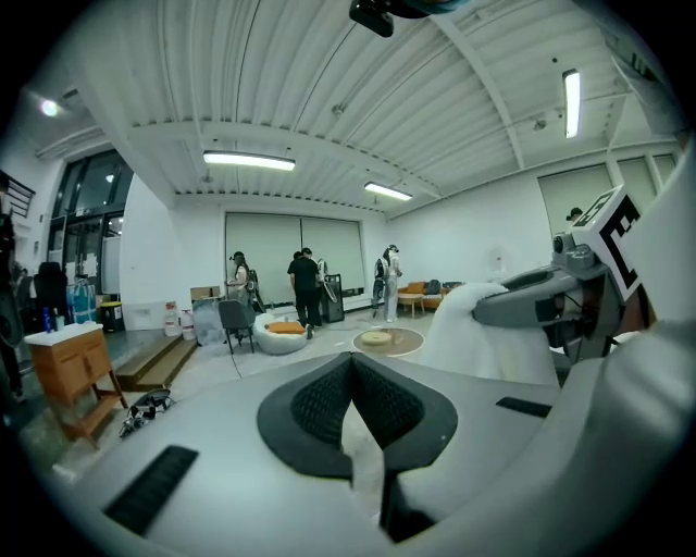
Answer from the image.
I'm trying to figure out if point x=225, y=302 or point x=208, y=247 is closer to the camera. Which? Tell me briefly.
Point x=225, y=302, by the look of it.

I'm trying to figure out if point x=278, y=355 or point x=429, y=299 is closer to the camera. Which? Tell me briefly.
Point x=278, y=355, by the look of it.

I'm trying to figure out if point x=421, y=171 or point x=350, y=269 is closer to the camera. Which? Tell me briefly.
Point x=421, y=171, by the look of it.

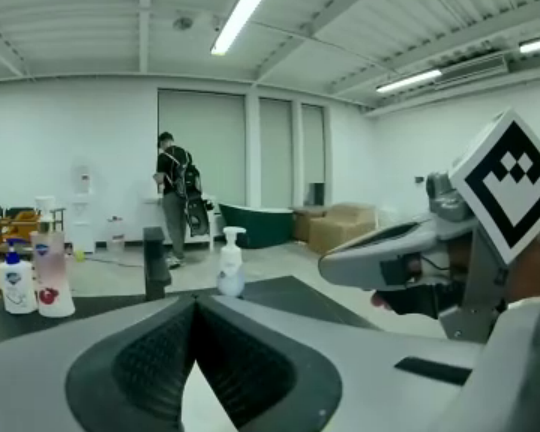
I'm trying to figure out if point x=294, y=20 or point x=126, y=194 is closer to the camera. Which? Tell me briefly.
Point x=294, y=20, by the look of it.

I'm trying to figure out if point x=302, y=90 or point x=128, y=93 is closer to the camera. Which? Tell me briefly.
Point x=128, y=93, by the look of it.

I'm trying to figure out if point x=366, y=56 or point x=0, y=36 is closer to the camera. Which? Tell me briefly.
Point x=0, y=36, by the look of it.

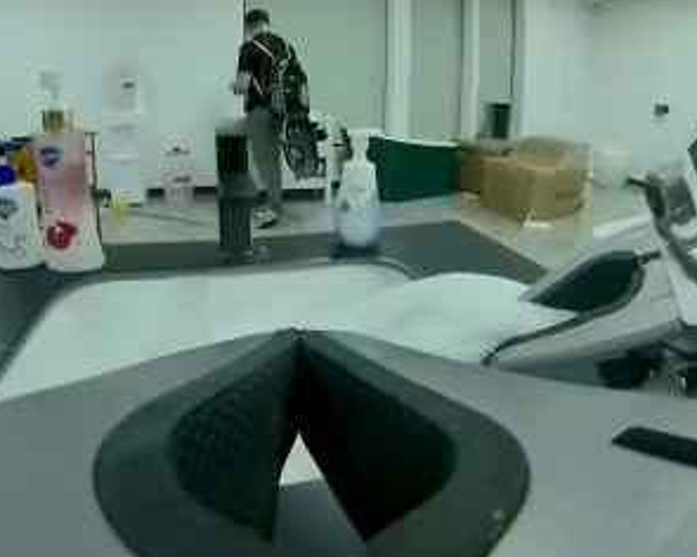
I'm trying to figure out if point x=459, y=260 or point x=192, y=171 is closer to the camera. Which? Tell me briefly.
Point x=459, y=260, by the look of it.

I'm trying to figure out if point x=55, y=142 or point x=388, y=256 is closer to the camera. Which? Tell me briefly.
Point x=55, y=142, by the look of it.

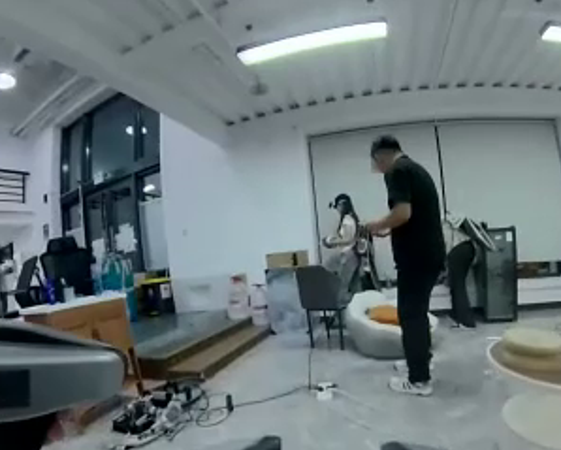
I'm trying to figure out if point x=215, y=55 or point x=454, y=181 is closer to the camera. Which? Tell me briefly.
Point x=215, y=55, by the look of it.

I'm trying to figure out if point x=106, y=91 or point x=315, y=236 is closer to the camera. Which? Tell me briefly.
Point x=315, y=236, by the look of it.

